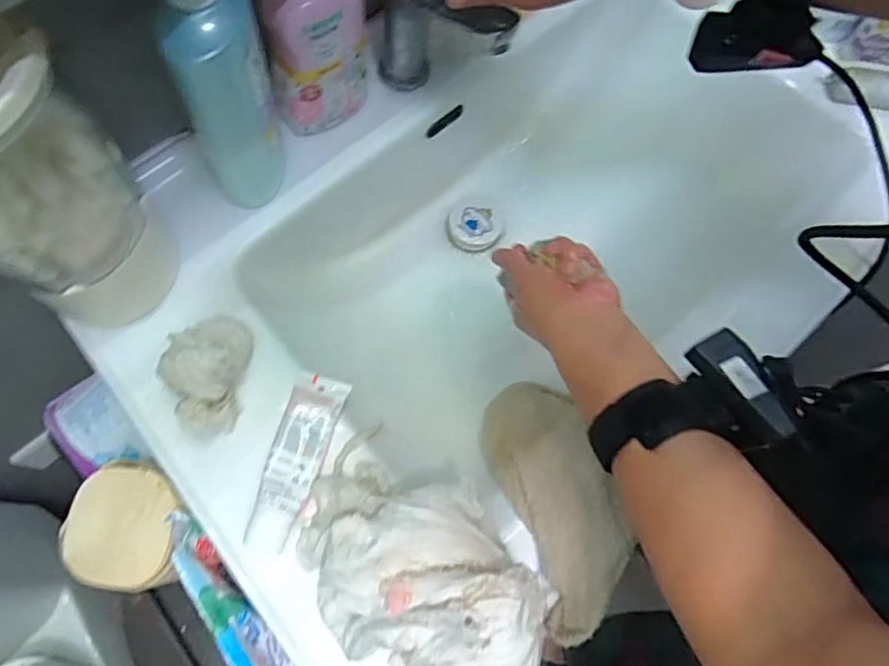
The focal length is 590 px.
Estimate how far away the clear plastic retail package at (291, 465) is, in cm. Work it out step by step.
Edges: (326, 378), (262, 553)
Physical size ~ 14.0 cm
Apparent size = sqrt((326 - 262)**2 + (553 - 378)**2) = 186 px
Depth = focal length * physical size / apparent size = 590 * 14.0 / 186 = 44.4 cm
